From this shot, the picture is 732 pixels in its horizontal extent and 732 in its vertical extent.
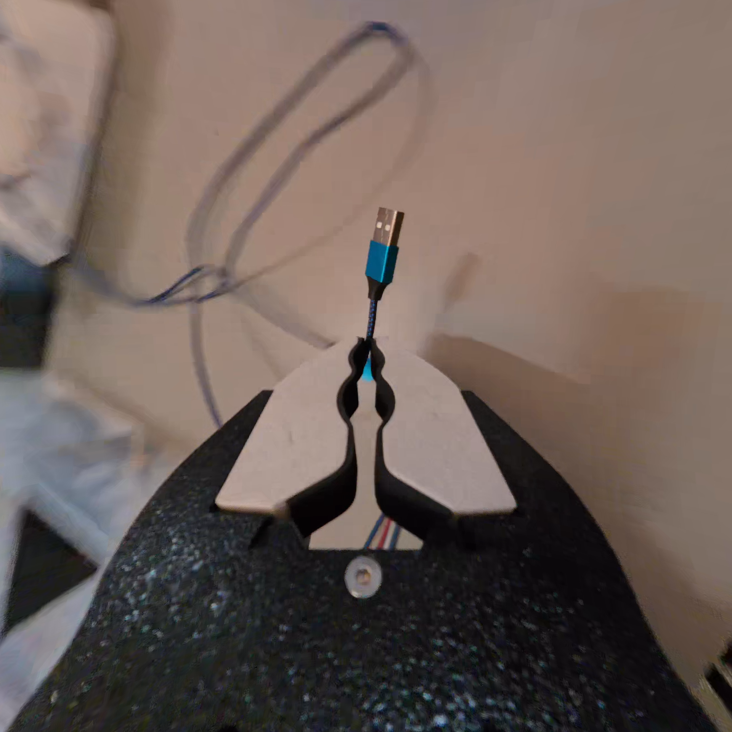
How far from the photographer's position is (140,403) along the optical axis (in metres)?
0.296

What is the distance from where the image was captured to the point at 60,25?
0.276m

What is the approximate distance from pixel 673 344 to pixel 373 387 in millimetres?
171

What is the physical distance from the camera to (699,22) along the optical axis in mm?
150

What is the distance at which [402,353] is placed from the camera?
0.112m

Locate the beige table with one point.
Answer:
[554, 198]

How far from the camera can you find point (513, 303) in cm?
18.7

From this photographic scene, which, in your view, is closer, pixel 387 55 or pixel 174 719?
pixel 174 719

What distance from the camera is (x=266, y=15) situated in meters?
0.219

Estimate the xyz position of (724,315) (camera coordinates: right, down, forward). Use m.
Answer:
(0.183, -0.026, 0.156)

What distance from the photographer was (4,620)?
0.857ft

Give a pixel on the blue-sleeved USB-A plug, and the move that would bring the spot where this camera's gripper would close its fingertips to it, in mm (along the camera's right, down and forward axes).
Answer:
[383,247], offset (7, -36, -21)

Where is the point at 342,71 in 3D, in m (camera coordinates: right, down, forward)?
(-0.016, -0.198, 0.206)

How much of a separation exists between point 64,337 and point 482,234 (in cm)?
41.4

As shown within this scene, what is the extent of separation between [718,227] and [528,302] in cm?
9.1

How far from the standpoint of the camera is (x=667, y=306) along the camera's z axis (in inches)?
6.44

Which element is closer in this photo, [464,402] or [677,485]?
[464,402]

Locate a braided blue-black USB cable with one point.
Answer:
(372, 318)

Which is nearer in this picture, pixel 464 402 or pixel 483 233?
pixel 464 402

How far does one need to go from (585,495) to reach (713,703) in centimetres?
62.2
